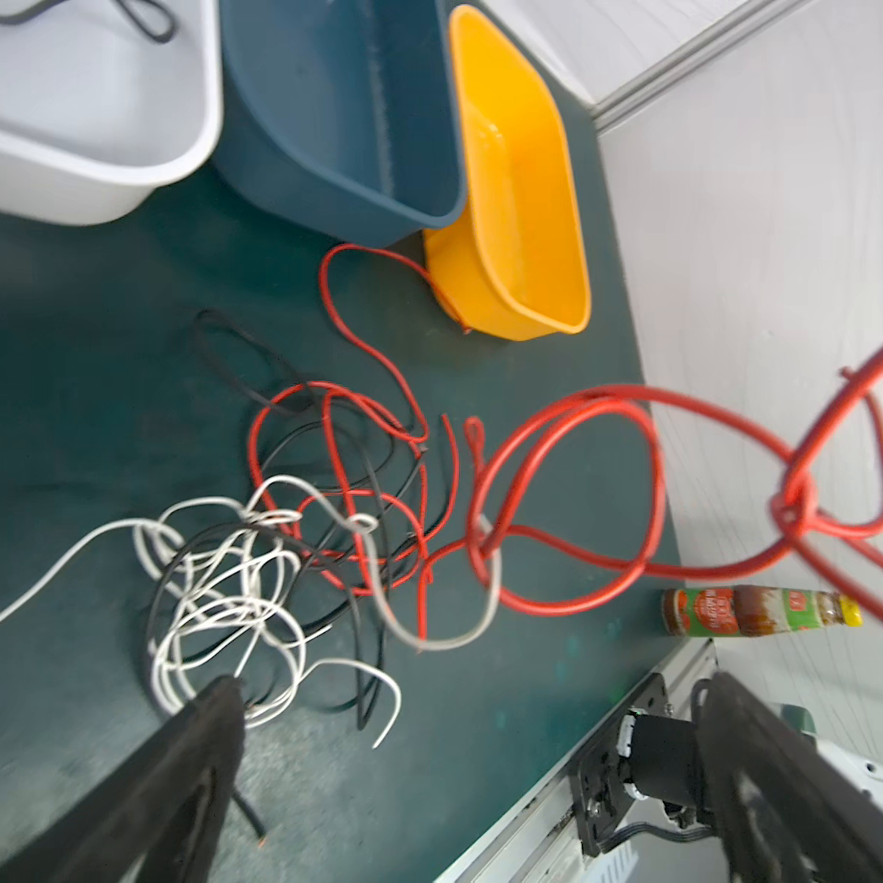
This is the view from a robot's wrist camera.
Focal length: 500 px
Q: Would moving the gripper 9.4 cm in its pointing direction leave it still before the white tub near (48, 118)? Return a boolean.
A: true
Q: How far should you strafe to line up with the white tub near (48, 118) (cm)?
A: Probably 18.1 cm to the left.
